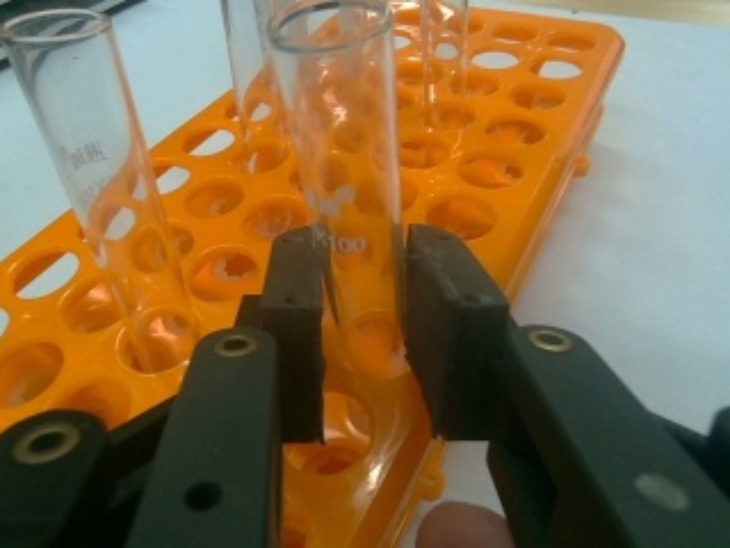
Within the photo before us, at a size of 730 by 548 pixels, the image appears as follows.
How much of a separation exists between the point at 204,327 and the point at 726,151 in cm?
23.3

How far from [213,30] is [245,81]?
0.824 ft

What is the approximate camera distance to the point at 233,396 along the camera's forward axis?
0.060 meters

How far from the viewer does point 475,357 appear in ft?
0.253

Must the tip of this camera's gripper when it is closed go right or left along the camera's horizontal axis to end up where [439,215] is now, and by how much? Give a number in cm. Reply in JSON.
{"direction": "right", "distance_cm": 2.0}

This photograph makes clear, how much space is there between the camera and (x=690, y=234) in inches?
7.69

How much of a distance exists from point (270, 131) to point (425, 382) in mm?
109

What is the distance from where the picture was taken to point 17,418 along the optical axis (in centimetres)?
9.8

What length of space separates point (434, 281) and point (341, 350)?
23 mm

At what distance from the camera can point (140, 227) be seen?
0.090m

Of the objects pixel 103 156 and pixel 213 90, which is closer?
pixel 103 156

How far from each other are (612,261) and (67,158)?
0.179 metres

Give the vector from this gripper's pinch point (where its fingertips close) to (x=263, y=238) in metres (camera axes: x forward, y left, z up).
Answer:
(0.021, 0.028, 0.016)

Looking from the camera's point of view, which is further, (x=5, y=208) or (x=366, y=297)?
(x=5, y=208)

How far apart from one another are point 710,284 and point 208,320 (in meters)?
0.170

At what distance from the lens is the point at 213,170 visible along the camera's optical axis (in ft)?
0.501

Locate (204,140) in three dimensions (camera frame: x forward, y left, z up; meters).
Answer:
(0.171, 0.057, 0.047)

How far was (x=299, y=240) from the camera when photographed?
0.090m

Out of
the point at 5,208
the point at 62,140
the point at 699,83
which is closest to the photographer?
the point at 62,140

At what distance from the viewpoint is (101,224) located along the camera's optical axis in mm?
85

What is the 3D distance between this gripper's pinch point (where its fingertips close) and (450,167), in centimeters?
5.7

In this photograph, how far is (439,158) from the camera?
0.155m

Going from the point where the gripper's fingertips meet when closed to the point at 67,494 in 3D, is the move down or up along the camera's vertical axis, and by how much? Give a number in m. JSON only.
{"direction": "down", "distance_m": 0.016}

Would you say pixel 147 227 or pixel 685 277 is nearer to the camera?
pixel 147 227

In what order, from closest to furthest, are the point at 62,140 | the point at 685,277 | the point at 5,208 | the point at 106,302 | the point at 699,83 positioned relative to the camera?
the point at 62,140
the point at 106,302
the point at 685,277
the point at 5,208
the point at 699,83

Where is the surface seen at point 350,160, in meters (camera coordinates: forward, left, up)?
(0.069, 0.002, 0.016)

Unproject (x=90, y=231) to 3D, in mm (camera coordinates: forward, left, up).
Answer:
(87, 50, 8)
